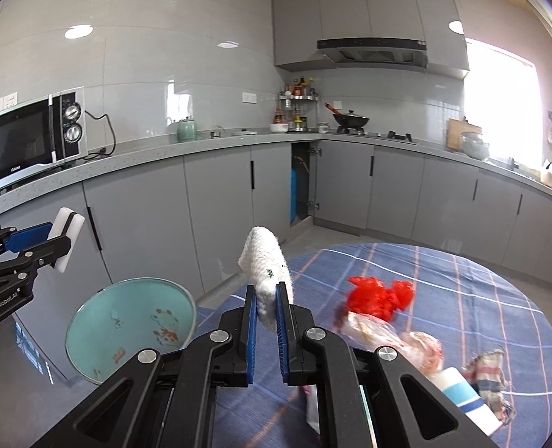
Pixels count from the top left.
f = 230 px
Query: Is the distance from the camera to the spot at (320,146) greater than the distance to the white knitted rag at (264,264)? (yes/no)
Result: Yes.
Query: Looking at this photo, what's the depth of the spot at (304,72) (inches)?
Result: 83.6 inches.
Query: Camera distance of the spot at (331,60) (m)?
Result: 1.764 meters.
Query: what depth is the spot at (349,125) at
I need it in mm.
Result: 1781 millimeters.
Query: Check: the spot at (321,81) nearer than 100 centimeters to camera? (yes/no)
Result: No.
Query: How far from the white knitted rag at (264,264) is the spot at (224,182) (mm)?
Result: 957 millimeters.
